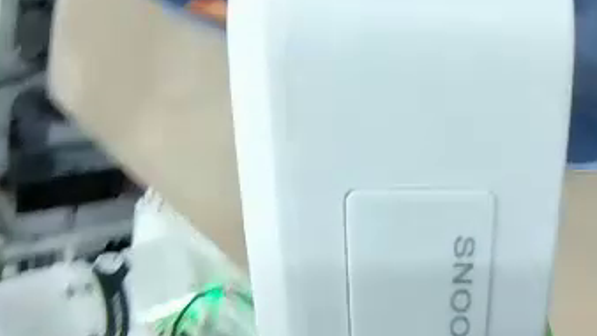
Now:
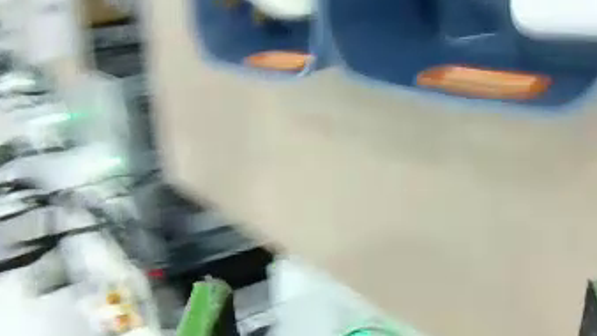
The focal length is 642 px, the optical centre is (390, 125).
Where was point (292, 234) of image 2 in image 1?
[176, 188]
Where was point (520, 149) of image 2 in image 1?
hidden
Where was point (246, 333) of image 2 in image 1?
[98, 273]
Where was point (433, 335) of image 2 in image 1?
hidden
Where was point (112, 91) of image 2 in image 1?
out of view
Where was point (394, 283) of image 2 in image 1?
hidden
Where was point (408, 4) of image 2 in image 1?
out of view
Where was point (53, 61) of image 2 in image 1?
out of view
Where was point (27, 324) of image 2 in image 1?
out of view
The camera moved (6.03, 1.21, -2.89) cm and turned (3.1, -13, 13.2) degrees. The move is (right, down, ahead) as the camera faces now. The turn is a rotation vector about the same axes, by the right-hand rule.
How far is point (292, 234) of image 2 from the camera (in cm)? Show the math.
Same point in image 1: (176, 188)
Lens distortion: too large to triangulate
Depth ≈ 66.8 cm
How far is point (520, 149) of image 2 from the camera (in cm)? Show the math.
Same point in image 1: hidden, so can't triangulate
Depth ≈ 40.8 cm
